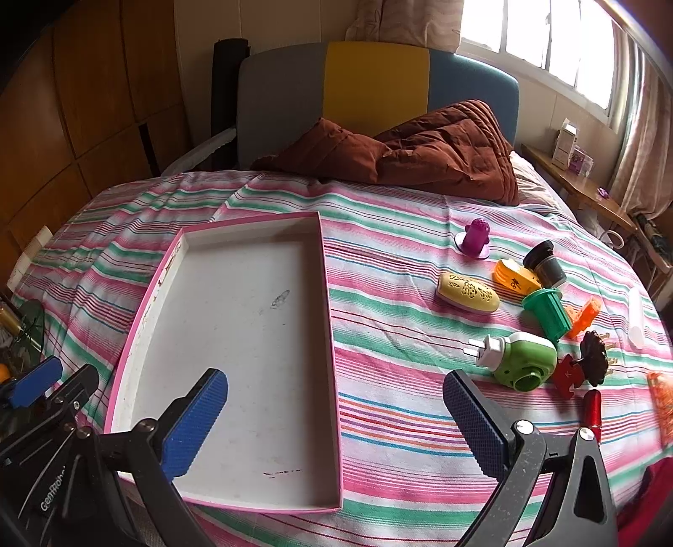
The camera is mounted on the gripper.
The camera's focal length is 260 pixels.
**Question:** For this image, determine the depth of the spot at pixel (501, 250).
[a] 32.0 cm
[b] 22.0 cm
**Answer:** a

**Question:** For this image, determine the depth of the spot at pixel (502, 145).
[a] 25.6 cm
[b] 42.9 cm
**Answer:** b

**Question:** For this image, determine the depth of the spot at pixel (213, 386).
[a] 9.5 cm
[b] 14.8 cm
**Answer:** a

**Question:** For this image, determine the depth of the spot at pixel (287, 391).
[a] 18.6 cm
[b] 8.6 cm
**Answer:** a

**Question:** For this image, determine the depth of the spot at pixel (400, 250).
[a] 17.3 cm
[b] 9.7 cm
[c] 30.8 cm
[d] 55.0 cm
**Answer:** c

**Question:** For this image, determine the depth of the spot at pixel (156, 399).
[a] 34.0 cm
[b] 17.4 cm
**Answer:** b

